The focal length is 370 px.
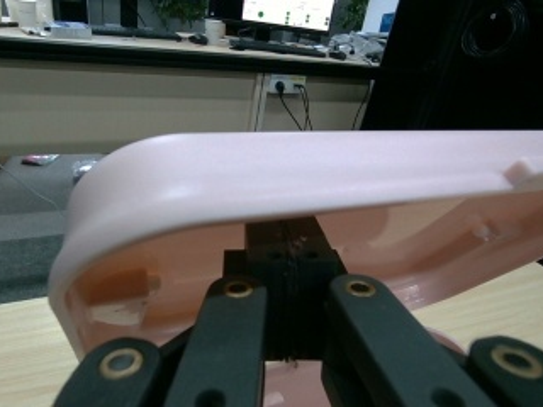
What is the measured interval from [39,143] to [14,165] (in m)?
0.79

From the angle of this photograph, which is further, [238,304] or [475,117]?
[475,117]

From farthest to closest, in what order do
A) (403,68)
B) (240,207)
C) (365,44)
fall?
(365,44) > (403,68) > (240,207)

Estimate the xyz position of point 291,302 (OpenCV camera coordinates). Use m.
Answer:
(0.004, 0.022, 0.082)

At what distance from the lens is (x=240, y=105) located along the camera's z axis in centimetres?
154.6

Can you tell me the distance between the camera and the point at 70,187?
1763 millimetres

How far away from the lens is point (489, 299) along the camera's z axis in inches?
19.77

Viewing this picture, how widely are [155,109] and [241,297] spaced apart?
1459 mm

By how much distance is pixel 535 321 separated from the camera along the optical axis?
47.7 cm

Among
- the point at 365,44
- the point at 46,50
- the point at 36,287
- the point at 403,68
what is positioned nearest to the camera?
the point at 46,50

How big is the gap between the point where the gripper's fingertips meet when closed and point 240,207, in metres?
0.05

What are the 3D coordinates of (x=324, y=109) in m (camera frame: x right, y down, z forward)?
(0.241, -0.430, 1.701)

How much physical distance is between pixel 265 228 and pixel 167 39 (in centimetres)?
141.9

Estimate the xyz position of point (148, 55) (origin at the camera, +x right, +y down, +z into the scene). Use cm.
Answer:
(-29.8, -36.0, 87.0)

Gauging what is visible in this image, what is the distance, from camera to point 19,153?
1.28 m

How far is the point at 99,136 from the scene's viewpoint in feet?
4.50

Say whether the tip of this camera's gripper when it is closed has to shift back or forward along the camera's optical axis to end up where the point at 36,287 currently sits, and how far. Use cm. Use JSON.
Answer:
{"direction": "forward", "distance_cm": 105.6}

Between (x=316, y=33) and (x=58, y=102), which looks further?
(x=316, y=33)

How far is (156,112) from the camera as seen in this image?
1417 mm

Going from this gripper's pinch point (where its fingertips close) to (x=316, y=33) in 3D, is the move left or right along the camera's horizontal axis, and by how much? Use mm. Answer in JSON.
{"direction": "right", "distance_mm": 215}

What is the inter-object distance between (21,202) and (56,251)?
1.432ft

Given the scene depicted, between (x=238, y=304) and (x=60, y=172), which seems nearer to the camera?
(x=238, y=304)

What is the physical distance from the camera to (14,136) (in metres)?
1.24

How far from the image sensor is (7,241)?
1.34 meters

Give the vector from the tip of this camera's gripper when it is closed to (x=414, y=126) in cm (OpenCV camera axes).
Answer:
(50.8, -28.4, 123.7)

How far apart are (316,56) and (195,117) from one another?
52.7cm

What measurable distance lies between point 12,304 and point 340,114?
1.60 meters
